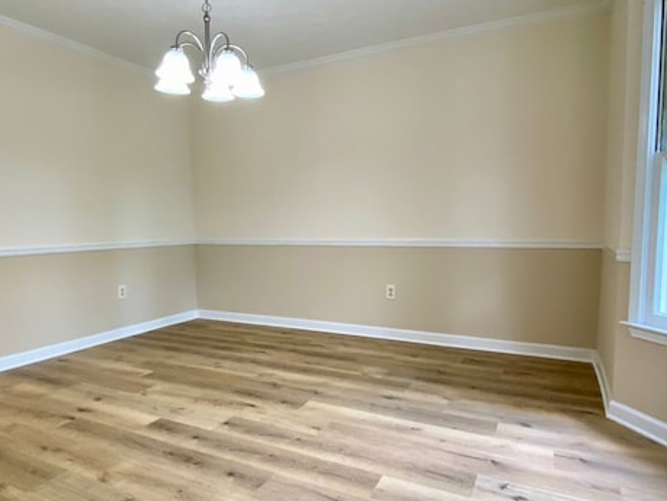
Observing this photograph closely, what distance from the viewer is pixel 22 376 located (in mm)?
3055

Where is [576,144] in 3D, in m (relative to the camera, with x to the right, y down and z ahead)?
(1.72, -0.75, 3.35)

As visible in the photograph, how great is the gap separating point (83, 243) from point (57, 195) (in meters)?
0.45

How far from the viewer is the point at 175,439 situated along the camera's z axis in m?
2.19

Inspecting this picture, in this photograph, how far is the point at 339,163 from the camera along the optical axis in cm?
414

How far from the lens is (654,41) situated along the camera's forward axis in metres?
2.24

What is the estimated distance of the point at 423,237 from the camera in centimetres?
385

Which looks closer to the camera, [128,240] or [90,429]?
[90,429]

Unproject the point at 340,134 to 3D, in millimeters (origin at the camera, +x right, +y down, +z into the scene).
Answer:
(56, -1048, 4118)

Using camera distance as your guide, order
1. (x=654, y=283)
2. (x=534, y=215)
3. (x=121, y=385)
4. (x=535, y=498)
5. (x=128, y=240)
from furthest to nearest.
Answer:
(x=128, y=240) → (x=534, y=215) → (x=121, y=385) → (x=654, y=283) → (x=535, y=498)

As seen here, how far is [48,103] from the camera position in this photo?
3456 mm

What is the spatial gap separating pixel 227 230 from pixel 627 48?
360 centimetres

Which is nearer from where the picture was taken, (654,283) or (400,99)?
(654,283)

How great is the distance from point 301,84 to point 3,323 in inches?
125

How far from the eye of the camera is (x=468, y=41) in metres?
3.62

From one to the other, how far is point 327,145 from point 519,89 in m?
1.62

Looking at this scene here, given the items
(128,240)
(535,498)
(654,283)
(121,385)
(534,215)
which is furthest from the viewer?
(128,240)

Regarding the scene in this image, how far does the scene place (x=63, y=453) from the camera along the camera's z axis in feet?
6.65

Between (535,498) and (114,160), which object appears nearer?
(535,498)

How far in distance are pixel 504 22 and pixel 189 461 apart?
358cm

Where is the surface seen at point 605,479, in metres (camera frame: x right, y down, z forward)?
(1.10, 0.94, 1.89)

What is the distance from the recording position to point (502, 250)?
3.60m

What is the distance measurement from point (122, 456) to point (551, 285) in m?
3.06
